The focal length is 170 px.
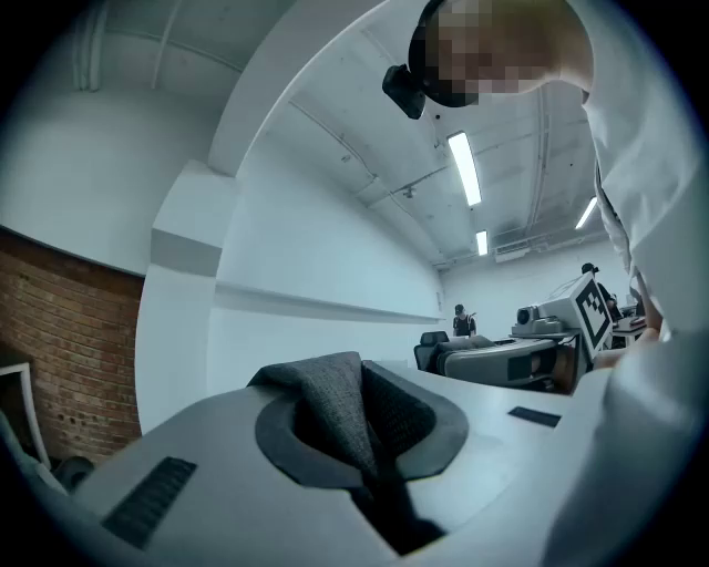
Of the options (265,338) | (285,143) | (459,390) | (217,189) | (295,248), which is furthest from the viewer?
(285,143)

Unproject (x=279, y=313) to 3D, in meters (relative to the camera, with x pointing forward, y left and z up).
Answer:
(1.371, 0.652, -0.279)

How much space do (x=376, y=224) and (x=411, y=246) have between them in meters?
1.47

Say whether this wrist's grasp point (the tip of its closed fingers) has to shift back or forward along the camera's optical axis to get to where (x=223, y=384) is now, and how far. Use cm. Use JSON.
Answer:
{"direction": "forward", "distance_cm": 78.4}

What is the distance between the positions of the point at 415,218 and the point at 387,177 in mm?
1117

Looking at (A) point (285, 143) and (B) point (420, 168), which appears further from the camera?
(B) point (420, 168)

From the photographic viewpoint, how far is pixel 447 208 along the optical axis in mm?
2983

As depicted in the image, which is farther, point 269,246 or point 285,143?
point 285,143

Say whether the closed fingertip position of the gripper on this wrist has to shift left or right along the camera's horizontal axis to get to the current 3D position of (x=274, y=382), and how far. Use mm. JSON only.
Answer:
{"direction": "left", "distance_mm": 49}

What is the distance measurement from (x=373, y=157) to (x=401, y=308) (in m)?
2.35

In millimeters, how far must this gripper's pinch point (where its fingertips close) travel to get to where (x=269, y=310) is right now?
1413

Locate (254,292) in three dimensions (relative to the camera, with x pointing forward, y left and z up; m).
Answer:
(1.246, 0.820, -0.090)

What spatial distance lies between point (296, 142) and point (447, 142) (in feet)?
6.29

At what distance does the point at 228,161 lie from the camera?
79.9 cm

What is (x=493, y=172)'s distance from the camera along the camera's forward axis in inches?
78.72

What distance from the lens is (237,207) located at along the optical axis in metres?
1.13

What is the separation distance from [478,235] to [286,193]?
11.605 feet

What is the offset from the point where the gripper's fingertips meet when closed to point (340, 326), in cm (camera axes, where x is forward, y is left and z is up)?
(173.9, 16.8, -44.7)

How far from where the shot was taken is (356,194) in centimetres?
248.0

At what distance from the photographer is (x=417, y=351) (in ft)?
6.62

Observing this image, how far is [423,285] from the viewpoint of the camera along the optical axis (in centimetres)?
381.5

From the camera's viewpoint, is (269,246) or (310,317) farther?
(310,317)

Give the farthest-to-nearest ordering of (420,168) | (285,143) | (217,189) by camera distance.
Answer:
(420,168) > (285,143) > (217,189)

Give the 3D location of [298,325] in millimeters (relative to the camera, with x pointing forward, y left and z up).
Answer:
(1478, 519, -399)

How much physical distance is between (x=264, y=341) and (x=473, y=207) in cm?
410.5

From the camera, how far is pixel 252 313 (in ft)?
3.92

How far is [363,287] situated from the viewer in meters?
2.10
